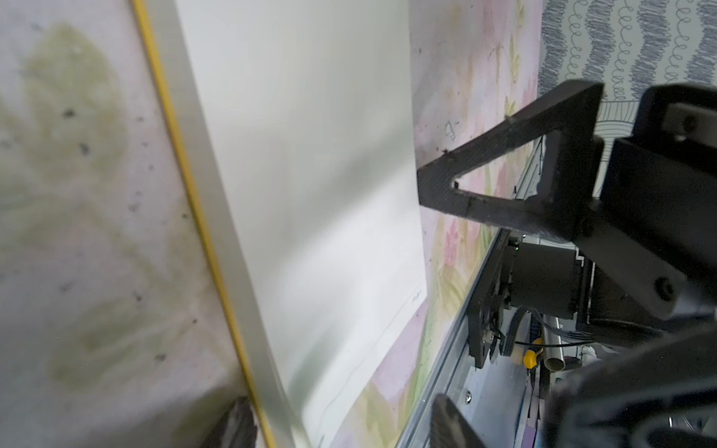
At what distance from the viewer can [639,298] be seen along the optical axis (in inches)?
5.37

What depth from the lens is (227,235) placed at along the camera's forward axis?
0.255ft

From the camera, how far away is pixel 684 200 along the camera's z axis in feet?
0.414

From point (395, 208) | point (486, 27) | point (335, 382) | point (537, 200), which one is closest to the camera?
point (335, 382)

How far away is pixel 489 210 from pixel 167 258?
130 millimetres

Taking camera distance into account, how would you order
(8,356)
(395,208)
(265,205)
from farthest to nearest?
(395,208) > (265,205) > (8,356)

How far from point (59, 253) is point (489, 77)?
0.284 meters

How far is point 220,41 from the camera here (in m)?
0.066

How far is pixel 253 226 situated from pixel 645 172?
0.146 meters

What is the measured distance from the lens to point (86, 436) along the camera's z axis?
0.063m

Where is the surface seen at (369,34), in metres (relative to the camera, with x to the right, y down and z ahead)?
(0.003, -0.053, 0.105)

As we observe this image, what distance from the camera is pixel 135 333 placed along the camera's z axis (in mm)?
68

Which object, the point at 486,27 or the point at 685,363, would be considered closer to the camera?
the point at 685,363

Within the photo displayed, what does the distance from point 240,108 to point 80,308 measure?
45 millimetres

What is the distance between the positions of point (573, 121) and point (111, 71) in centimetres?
15.5

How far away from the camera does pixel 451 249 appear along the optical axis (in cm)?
24.4

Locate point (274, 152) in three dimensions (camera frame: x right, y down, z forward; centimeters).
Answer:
(-2.0, -1.6, 8.2)

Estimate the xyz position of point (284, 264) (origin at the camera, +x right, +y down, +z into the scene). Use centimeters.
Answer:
(-1.9, 0.9, 9.0)

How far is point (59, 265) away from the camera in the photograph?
5.6 centimetres

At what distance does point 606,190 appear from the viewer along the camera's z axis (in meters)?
0.158

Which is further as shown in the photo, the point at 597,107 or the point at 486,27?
the point at 486,27

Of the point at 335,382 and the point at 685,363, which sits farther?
the point at 335,382

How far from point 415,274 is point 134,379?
118 millimetres
